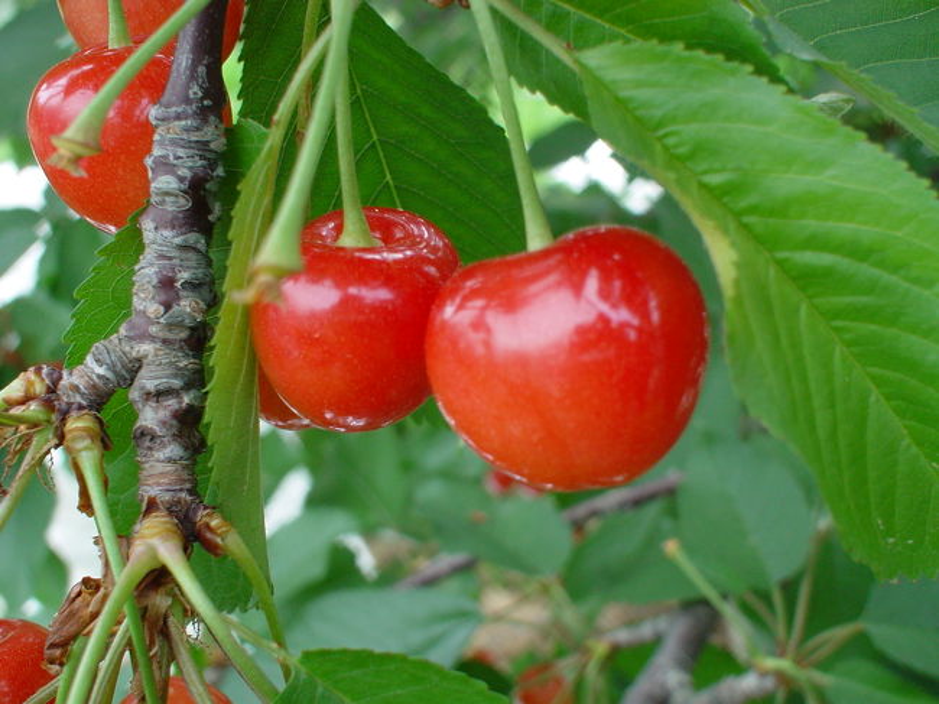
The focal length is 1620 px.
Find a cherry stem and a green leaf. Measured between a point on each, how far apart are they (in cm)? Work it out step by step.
Cherry stem: at (348, 169), depth ≈ 15.2 cm
Green leaf: at (236, 372), depth ≈ 14.5 cm
Difference in the image plane ≈ 2.1 cm
Depth difference = 15.2 − 14.5 = 0.7 cm
Total distance = √(difference in the image plane² + depth difference²) = √(2.1² + 0.7²) = 2.2 cm
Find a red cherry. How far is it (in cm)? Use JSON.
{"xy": [572, 356], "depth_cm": 13.0}
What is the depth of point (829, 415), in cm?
13.4
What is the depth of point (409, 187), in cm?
17.9
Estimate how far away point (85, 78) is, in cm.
15.7
